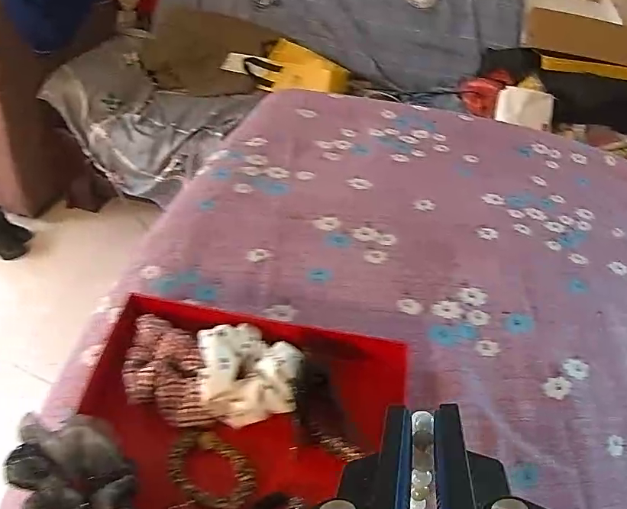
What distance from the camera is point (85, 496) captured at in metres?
0.237

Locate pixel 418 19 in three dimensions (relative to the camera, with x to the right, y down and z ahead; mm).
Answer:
(321, -830, 1472)

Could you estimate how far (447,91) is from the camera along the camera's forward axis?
144.0 cm

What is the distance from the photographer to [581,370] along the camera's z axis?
1.208ft

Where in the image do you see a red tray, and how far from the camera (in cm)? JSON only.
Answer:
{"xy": [386, 356], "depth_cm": 36.3}

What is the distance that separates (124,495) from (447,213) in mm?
442

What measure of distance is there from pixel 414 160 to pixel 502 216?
0.482 feet

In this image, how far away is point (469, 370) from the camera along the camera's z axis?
37.3cm

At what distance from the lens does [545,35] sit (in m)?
1.132

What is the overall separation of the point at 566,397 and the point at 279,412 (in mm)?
244

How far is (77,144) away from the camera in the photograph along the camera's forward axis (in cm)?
156.8

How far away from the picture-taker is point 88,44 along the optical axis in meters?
1.608

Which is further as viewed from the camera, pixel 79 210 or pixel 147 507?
pixel 79 210

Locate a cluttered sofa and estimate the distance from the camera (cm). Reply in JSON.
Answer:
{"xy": [344, 17], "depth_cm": 154.0}

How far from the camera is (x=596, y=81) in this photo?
3.705 feet

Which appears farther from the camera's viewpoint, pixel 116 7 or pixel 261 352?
pixel 116 7

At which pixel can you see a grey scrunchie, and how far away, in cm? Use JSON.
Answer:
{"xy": [69, 486], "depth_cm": 22.9}

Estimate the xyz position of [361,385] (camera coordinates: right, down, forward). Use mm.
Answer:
(36, 102, 357)

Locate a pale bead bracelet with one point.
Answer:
(421, 478)

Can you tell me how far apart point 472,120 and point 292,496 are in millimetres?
627
